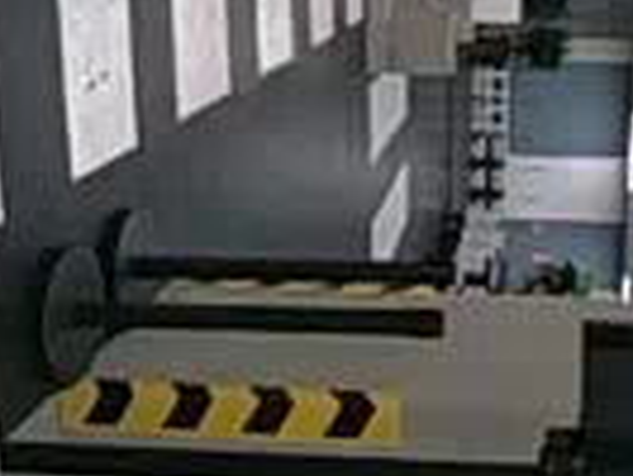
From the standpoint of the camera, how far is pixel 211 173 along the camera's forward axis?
11.739ft

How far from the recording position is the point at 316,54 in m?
5.05

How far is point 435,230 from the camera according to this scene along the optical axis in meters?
11.41

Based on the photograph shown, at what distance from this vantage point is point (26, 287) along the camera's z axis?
2.35 meters

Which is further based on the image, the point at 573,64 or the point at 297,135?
the point at 573,64

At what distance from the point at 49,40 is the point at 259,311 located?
0.76m

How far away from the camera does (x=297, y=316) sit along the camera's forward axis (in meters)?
2.36

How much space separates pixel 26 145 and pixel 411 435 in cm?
105.8

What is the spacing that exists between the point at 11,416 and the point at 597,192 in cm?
1208.0

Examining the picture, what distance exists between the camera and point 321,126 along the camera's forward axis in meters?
5.22

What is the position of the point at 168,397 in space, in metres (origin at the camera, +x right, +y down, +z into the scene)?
(-0.329, 0.364, 2.482)

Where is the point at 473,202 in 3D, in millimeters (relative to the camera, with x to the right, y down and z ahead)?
(2104, -480, 13593)

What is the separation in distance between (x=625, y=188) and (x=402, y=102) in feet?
20.80

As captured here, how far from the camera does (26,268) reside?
2.34 meters

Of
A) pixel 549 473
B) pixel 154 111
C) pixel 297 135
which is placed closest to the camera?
pixel 549 473

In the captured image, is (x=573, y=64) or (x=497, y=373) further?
(x=573, y=64)

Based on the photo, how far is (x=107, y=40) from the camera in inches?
105.08

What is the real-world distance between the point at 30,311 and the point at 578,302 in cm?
149.0

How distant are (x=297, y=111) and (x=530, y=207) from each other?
957.1cm

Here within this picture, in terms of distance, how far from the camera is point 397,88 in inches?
310.89

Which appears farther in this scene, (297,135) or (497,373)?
(297,135)

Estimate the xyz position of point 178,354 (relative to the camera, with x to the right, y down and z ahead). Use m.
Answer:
(-0.325, 0.279, 2.609)

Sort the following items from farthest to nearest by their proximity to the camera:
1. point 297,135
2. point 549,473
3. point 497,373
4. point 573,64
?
point 573,64 → point 297,135 → point 497,373 → point 549,473
